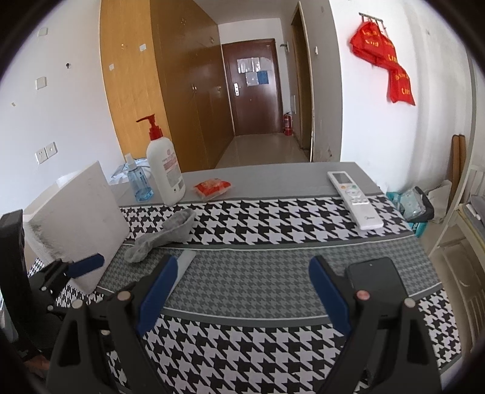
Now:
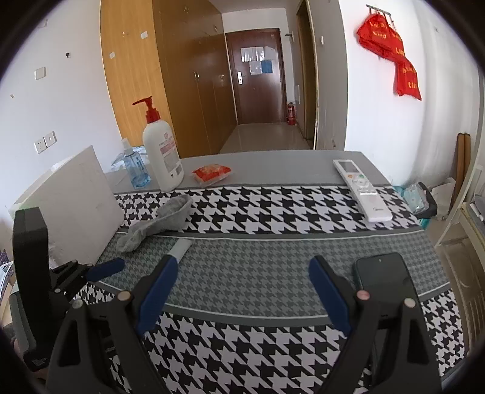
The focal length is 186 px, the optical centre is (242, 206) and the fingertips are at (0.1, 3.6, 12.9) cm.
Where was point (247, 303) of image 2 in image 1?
[249, 307]
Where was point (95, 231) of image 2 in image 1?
[101, 243]
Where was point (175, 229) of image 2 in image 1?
[180, 241]
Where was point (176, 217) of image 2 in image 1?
[181, 230]
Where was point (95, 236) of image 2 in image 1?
[102, 247]
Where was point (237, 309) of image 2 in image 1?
[240, 312]
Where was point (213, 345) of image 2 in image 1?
[219, 345]
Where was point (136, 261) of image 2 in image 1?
[144, 271]
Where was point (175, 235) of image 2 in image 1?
[180, 246]
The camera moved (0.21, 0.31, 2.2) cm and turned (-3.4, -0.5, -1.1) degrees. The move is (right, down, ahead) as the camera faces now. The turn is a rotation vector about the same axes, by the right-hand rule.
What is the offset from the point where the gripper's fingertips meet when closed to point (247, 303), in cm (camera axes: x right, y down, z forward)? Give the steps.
Same point in image 1: (249, 307)
Lens distortion: too large to triangulate
Depth by eye ≈ 17.2 cm
Right of the camera ≈ 0.5 cm
Down from the camera ≈ 10.0 cm
Offset = (right, down, depth) − fingertips = (0.5, 10.0, 17.2) − (0.1, 3.6, 12.9) = (0.4, 6.4, 4.3) cm
Between the fingers? no
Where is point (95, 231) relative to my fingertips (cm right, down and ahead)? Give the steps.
Same point in image 1: (101, 243)
Lens distortion: too large to triangulate
Depth by eye ≈ 23.1 cm
Right of the camera ≈ -24.2 cm
Down from the camera ≈ 4.1 cm
Offset = (right, down, depth) − fingertips = (-24.2, 4.1, 23.1) − (0.1, 3.6, 12.9) = (-24.3, 0.5, 10.2) cm
Between the fingers? no
